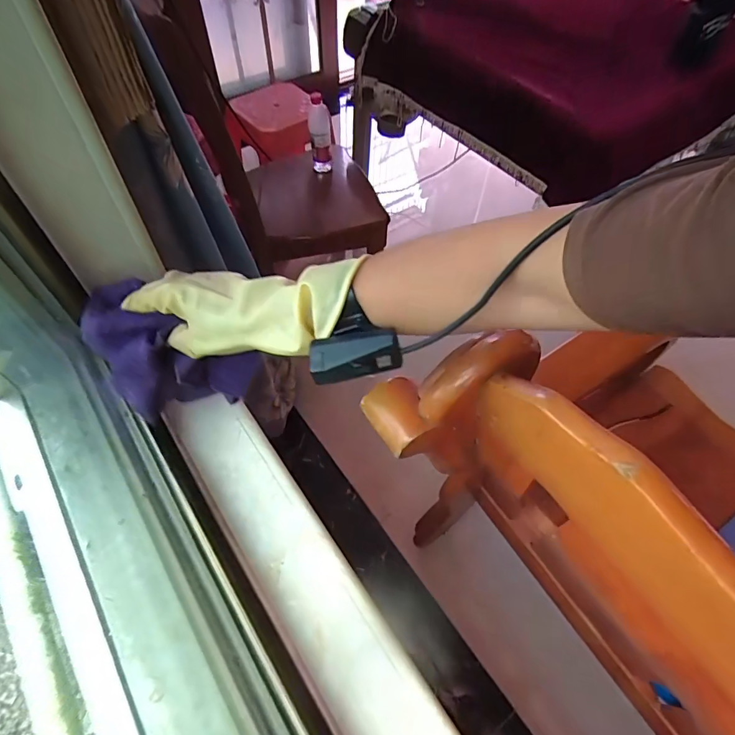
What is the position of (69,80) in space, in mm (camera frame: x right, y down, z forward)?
(-247, -238, 370)

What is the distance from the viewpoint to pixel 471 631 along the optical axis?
1.378 meters

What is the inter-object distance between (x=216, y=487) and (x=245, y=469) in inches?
1.34

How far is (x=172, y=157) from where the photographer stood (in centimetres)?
67.4

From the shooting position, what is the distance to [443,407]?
0.452 m

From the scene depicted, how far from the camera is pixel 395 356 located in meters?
0.342

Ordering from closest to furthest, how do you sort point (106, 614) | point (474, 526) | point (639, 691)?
1. point (106, 614)
2. point (639, 691)
3. point (474, 526)

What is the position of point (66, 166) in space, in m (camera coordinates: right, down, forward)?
(-0.280, -0.186, 0.415)

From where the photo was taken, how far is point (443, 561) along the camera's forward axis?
1.437 meters

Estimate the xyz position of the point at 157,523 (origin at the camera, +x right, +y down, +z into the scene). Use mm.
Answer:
(-187, 140, 399)

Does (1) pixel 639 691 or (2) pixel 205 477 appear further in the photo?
(1) pixel 639 691

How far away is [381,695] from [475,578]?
115.1 centimetres

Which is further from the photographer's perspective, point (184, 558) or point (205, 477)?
point (205, 477)

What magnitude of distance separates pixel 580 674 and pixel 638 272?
1472mm

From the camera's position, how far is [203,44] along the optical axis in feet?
6.764

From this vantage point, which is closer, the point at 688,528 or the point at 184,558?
the point at 688,528

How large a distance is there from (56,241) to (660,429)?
3.779 ft

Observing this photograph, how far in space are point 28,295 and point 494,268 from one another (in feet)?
1.421

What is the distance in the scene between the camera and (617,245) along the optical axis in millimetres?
227

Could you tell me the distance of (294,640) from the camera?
39.4cm

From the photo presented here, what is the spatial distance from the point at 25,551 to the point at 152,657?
21.6cm

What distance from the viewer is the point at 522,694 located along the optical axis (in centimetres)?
127.8

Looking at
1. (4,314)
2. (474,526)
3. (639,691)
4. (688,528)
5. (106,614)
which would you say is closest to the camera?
(688,528)
